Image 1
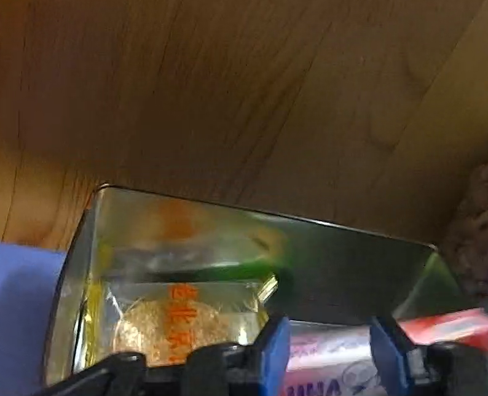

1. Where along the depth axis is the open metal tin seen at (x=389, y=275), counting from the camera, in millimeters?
Around 267 mm.
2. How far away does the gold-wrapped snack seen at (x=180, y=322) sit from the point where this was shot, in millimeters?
Around 225 mm.
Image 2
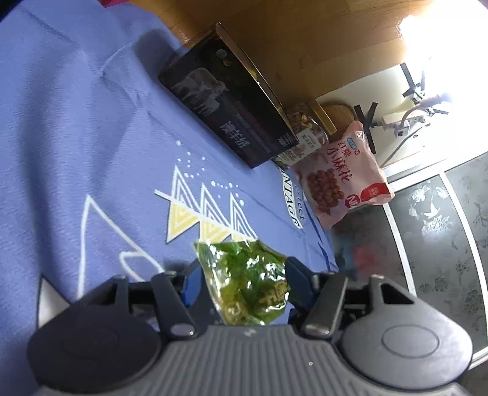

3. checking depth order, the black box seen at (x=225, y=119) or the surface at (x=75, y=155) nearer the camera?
The surface at (x=75, y=155).
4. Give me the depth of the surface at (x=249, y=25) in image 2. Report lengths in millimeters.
Around 303 mm.
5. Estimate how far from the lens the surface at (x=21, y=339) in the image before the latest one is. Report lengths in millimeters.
Around 215 mm.
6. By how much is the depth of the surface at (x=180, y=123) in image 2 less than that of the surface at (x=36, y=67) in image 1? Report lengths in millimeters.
34 mm.
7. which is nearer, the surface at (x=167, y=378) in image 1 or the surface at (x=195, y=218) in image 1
The surface at (x=167, y=378) in image 1.
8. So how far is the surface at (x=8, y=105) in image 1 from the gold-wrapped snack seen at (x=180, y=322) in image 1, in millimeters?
Around 170 mm.
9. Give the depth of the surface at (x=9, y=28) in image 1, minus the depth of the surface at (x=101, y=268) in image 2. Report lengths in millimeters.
131 mm.
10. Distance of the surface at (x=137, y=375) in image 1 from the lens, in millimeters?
Around 88 mm.
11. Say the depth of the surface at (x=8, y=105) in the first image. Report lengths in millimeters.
Around 256 mm.
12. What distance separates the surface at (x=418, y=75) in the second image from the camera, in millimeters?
Around 382 mm.
